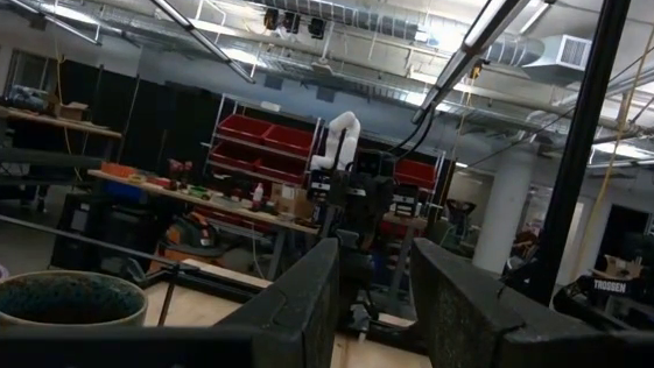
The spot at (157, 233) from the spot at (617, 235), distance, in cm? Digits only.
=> 491.2
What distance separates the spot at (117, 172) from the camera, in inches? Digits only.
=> 123.6
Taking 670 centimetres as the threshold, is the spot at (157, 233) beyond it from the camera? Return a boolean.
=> false
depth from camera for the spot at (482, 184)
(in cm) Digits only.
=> 475.8
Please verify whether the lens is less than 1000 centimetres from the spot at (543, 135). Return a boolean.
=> true
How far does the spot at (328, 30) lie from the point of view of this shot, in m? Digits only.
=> 4.349
